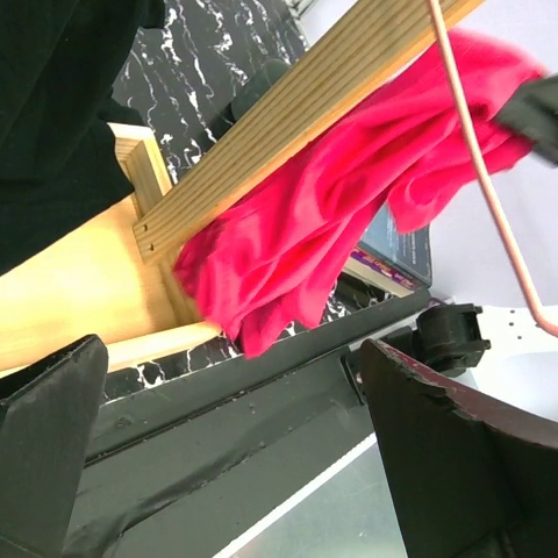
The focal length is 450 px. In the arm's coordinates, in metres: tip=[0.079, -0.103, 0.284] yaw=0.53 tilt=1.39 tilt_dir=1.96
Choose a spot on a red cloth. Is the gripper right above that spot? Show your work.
Red cloth: pixel (260, 267)
Going straight down, the gripper lands at: (21, 438)
Error right in the picture ≈ 0.134 m
Error up in the picture ≈ 0.140 m
Picture right, in the arm's axes = (cos(yaw), sin(yaw)) = (cos(0.53), sin(0.53)) = (0.863, 0.506)
Picture up, in the arm's axes = (-sin(yaw), cos(yaw)) = (-0.506, 0.863)
Move = error right × picture right + error up × picture up = 0.134 × (0.863, 0.506) + 0.140 × (-0.506, 0.863) = (0.045, 0.189) m
Goal = tip + move = (0.079, -0.103) + (0.045, 0.189) = (0.124, 0.086) m
Length of the move = √(0.045² + 0.189²) = 0.194 m
Lined up (within 0.02 m)? 0.194 ≥ 0.02, so no
